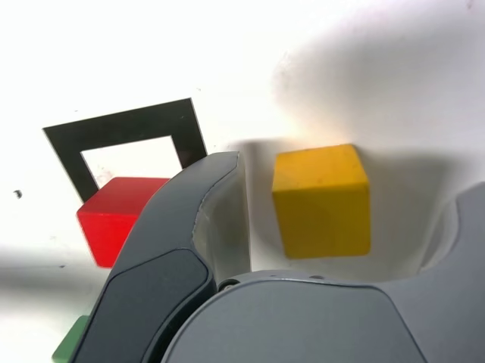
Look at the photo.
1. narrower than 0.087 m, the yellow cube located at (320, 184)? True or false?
true
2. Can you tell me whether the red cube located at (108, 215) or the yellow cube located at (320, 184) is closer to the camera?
yellow cube
